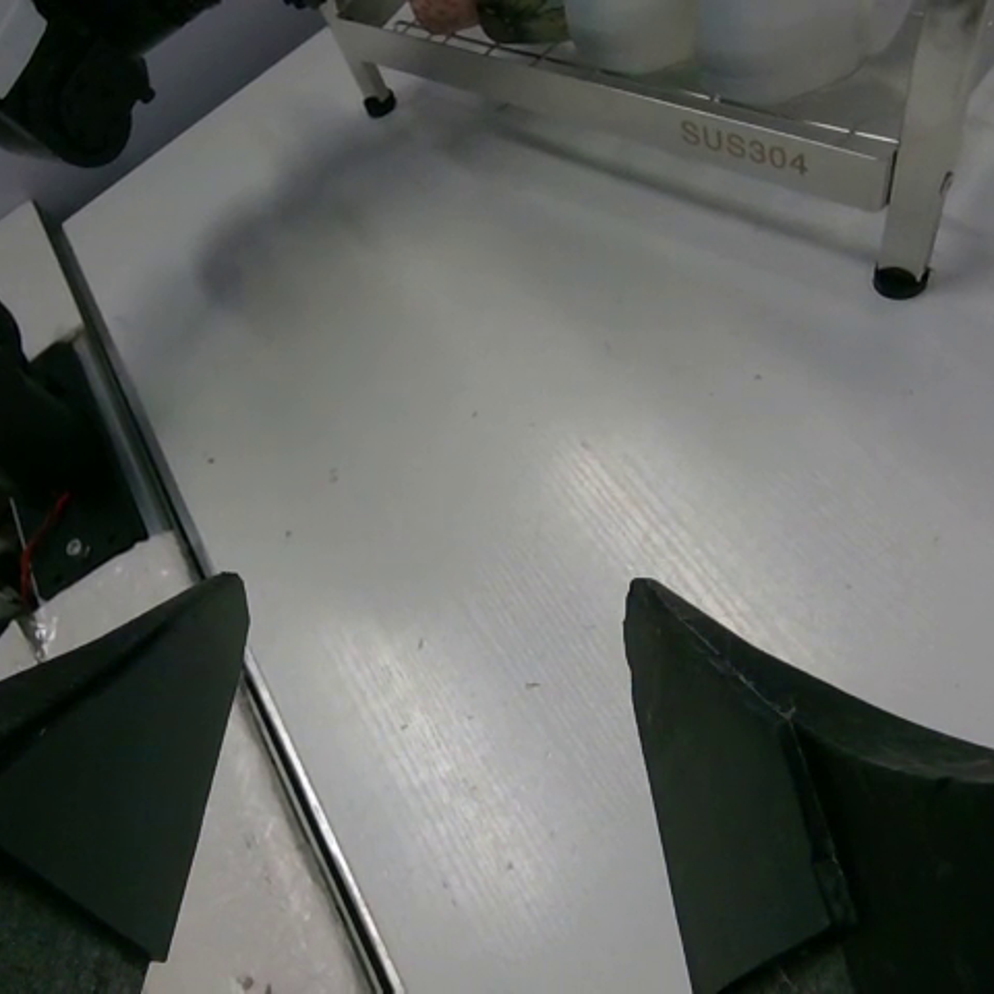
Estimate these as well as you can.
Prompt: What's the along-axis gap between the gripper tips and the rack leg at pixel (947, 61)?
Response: About 21.9cm along the axis.

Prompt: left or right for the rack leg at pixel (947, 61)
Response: For the rack leg at pixel (947, 61), it's right.

